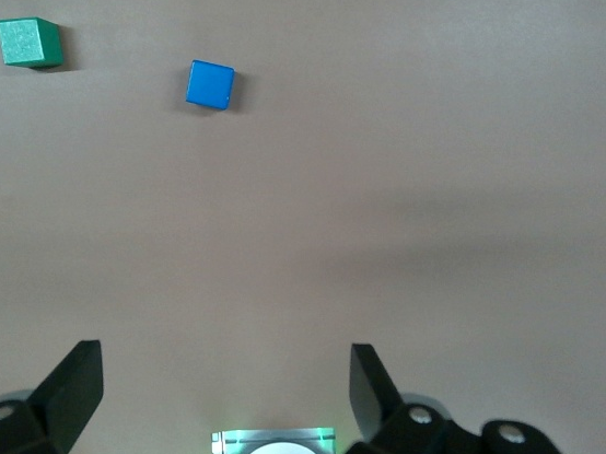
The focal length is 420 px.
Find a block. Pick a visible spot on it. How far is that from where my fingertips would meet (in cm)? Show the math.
Where the fingertips would meet: pixel (230, 353), depth ≈ 16.4 cm
Block: pixel (31, 44), depth ≈ 48.7 cm
Ahead = object depth - fingertip depth = 48.7 - 16.4 = 32.3 cm
Right of the fingertips ≈ -25.3 cm
Down from the fingertips ≈ -24.0 cm
Straight-line distance = √(ahead² + right² + down²) = √(32.3² + (-25.3)² + (-24.0)²) = 47.5 cm
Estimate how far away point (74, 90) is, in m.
0.547
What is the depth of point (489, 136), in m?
0.563
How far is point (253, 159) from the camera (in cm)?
56.9
